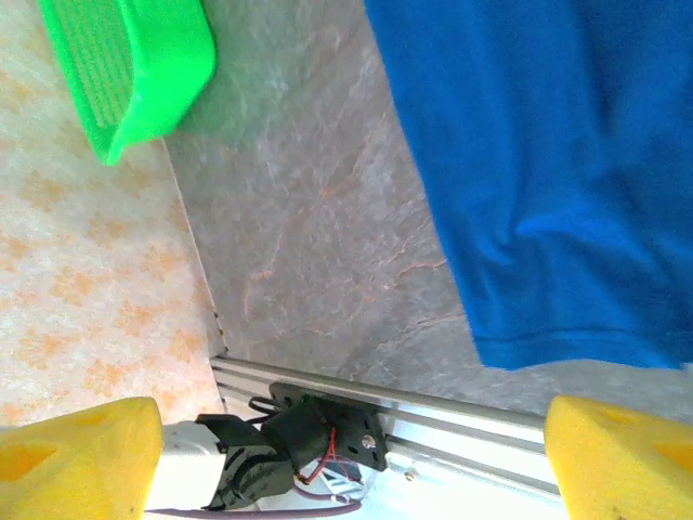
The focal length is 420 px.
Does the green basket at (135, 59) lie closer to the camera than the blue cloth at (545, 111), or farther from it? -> farther
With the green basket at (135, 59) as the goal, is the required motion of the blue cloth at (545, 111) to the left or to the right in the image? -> left
